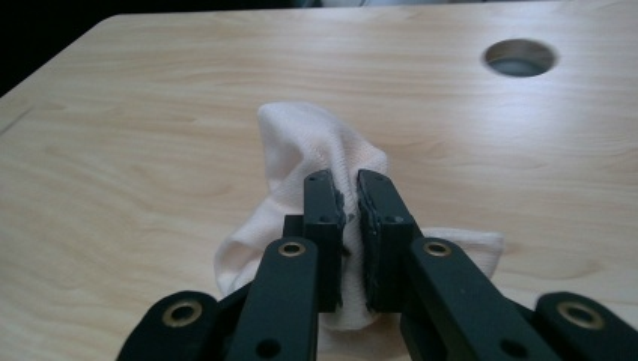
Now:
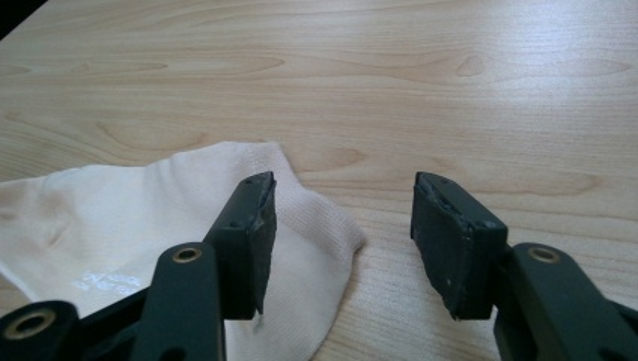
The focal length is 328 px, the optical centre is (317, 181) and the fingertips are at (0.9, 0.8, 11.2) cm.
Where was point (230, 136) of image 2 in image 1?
[252, 189]
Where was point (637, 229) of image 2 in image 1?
[543, 283]
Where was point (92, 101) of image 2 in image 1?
[128, 144]
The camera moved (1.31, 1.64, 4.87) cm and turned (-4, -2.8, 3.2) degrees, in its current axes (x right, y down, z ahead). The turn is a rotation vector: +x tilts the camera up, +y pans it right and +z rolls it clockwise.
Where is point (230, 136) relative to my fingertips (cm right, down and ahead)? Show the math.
Match in image 1: (252, 189)
Lens distortion: small
Corrected for the turn = (252, 189) rotated by (4, 2.8, -3.2) degrees = (268, 169)
Parallax in x = 268 - 230 = 38 px
Pixels from centre = 268 - 317 = -49 px
Depth = (focal length × move right - pixels from centre × move ahead) / parallax = (328 × 1.31 - (-49) × 4.87) / 38 = (429.68 - (-238.63)) / 38 = 668.31 / 38 = 17.6 cm
Right of the camera = (x - centre x) × depth / focal length = (230 - 317) × 17.6 / 328 = -4.7 cm
Down from the camera = (y - centre y) × depth / focal length = (136 - 181) × 17.6 / 328 = -2.4 cm
Offset = (right, down, depth) - fingertips = (-4.7, -2.4, 17.6) - (0.9, 0.8, 11.2) = (-5.6, -3.2, 6.4) cm
Between the fingers? no
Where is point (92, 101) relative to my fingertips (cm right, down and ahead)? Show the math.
Match in image 1: (128, 144)
Lens distortion: small
Corrected for the turn = (128, 144) rotated by (4, 2.8, -3.2) degrees = (145, 132)
Parallax in x = 145 - 92 = 53 px
Pixels from centre = 145 - 317 = -172 px
Depth = (focal length × move right - pixels from centre × move ahead) / parallax = (328 × 1.31 - (-172) × 4.87) / 53 = (429.68 - (-837.64)) / 53 = 1267.32 / 53 = 23.9 cm
Right of the camera ≈ -16.6 cm
Down from the camera ≈ -5.9 cm
Offset = (right, down, depth) - fingertips = (-16.6, -5.9, 23.9) - (0.9, 0.8, 11.2) = (-17.5, -6.7, 12.7) cm
Between the fingers? no
